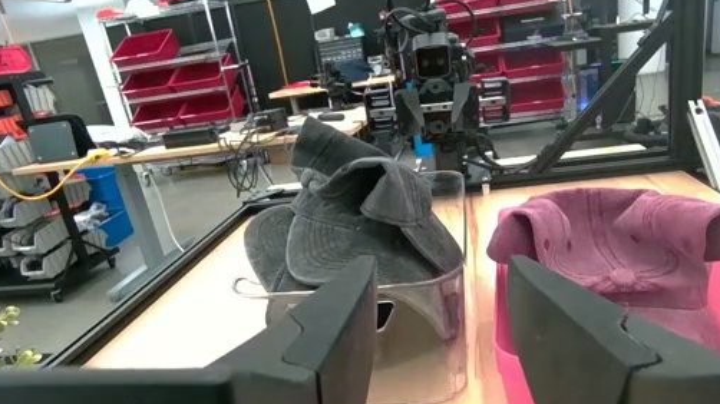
- distance to pixel (681,115) minus distance to pixel (333,364): 61.0 cm
- distance to pixel (481,228) minus distance to pixel (713,254): 34.6 cm
- distance to pixel (65,257) minus distance to pixel (694,30): 214.0 cm
- pixel (521,55) depth: 339.5 cm
